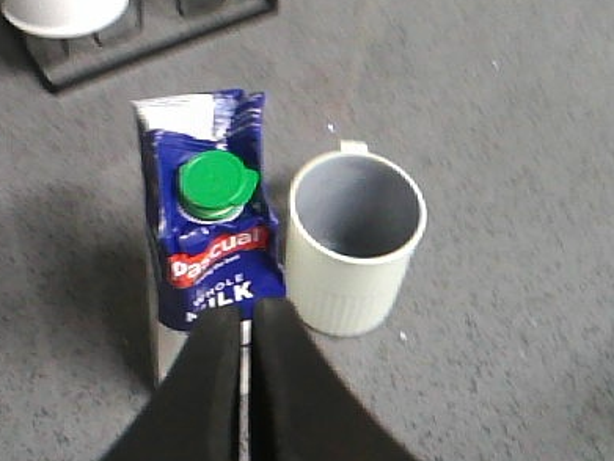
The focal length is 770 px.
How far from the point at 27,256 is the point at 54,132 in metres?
0.118

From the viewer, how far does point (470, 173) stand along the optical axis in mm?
600

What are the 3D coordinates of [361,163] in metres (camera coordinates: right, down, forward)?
(0.035, -0.043, 0.493)

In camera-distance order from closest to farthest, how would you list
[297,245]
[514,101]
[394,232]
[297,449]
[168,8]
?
1. [297,449]
2. [297,245]
3. [394,232]
4. [514,101]
5. [168,8]

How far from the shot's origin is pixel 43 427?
0.474 m

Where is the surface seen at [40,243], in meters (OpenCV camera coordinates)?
(-0.191, 0.010, 0.548)

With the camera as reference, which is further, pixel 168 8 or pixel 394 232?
pixel 168 8

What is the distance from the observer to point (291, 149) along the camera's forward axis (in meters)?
0.610

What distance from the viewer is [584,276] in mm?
552

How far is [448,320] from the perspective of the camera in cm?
52.9

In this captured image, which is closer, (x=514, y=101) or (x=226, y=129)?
(x=226, y=129)

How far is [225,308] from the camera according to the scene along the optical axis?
0.113 metres

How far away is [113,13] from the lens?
0.574 meters

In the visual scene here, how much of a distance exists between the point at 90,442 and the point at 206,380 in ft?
1.356

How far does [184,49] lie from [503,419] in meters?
0.398

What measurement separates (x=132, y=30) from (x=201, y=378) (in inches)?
24.77

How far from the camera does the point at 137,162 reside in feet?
1.960

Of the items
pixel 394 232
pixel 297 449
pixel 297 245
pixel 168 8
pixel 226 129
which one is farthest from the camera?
pixel 168 8

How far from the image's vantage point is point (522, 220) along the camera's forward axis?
1.894 feet

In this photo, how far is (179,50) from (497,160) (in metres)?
0.287

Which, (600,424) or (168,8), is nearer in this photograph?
(600,424)

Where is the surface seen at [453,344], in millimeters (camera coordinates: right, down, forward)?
(95, 73, 520)

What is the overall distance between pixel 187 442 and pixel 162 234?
0.892ft
